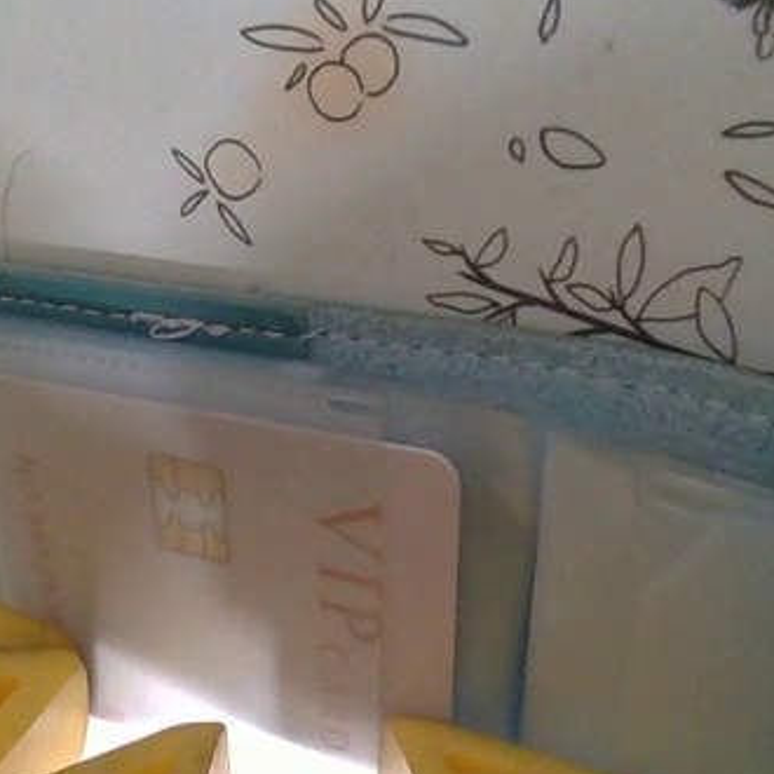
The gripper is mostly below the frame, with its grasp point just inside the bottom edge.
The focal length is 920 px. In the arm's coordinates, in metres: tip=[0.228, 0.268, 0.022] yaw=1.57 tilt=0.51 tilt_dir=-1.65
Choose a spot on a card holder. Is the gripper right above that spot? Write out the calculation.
Card holder: pixel (749, 594)
Where the gripper would land: (322, 746)
Offset right in the image ≈ 0.036 m
Offset up in the image ≈ 0.030 m
Image right, in the arm's axes = (cos(yaw), sin(yaw)) = (cos(1.57), sin(1.57)) = (0.001, 1.000)
Image up, in the arm's axes = (-sin(yaw), cos(yaw)) = (-1.000, 0.001)
Move = offset right × image right + offset up × image up = 0.036 × (0.001, 1.000) + 0.030 × (-1.000, 0.001) = (-0.030, 0.036) m
New position = tip + move = (0.228, 0.268) + (-0.030, 0.036) = (0.198, 0.304) m
Length of the move = √((-0.030)² + 0.036²) = 0.047 m
Lined up (within 0.02 m)? 0.047 ≥ 0.02, so no
